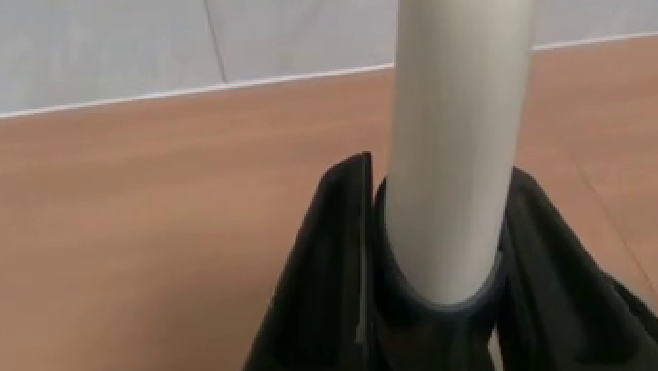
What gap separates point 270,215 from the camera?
513 millimetres

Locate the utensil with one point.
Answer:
(465,85)

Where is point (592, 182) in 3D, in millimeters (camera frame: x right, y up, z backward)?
(229, 3, -522)

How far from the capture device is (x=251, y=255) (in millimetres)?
480

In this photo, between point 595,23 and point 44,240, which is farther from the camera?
point 595,23

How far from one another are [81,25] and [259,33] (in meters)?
0.173

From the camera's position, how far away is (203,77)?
2.248 feet

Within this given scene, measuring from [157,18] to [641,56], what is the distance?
20.69 inches

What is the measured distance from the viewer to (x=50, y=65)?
0.660m

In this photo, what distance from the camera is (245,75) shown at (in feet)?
2.257

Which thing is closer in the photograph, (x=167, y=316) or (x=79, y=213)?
(x=167, y=316)

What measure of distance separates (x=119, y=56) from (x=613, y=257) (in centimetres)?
51.5

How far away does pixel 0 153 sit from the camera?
0.596m

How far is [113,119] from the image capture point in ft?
2.053

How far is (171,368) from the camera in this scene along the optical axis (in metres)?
0.411

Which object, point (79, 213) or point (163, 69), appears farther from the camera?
point (163, 69)

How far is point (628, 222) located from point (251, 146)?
0.337 metres

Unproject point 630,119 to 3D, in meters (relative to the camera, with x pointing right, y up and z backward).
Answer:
(0.298, 0.066, -0.589)
